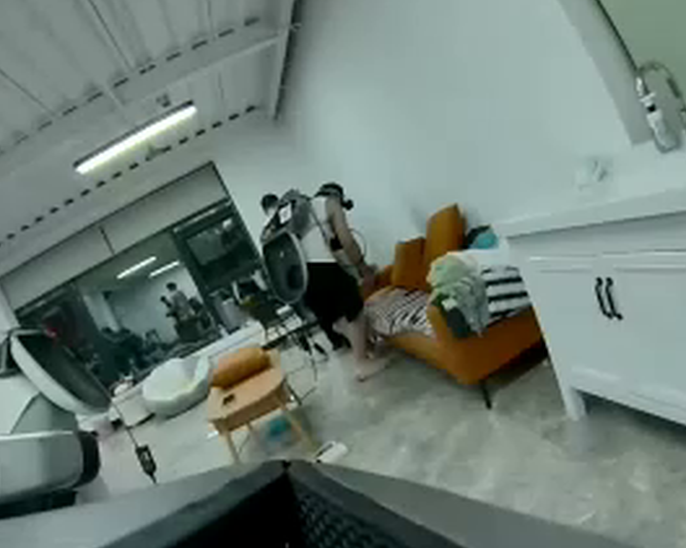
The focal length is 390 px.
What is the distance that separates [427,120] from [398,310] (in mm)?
1137

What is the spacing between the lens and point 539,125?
4.836 feet

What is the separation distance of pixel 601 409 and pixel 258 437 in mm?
1954

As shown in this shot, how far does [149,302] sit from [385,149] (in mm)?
3252

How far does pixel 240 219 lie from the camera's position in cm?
453.6

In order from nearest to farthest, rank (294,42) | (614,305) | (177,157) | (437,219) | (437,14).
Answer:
(614,305), (437,14), (437,219), (294,42), (177,157)

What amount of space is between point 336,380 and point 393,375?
0.522 metres

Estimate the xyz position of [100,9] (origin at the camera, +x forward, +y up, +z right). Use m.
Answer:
(1.833, 1.639, -1.441)

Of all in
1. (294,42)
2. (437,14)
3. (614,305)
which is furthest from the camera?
(294,42)

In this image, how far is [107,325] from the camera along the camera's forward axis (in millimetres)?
4138

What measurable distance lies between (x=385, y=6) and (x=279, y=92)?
2513 mm

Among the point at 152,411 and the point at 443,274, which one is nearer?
the point at 443,274

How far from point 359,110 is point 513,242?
6.538 ft

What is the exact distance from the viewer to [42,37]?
173.3cm

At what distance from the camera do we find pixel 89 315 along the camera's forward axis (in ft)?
13.362

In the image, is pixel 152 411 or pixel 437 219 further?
pixel 152 411

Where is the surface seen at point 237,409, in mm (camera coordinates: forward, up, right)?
(1804, -664, -504)

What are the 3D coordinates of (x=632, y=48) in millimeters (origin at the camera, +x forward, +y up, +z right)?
(1101, 765, 1019)

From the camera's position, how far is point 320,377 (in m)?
3.072

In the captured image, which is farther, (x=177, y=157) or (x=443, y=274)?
(x=177, y=157)

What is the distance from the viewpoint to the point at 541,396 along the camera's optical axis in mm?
1584

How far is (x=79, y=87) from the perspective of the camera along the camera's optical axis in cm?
238.8

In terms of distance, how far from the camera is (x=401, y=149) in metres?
2.597
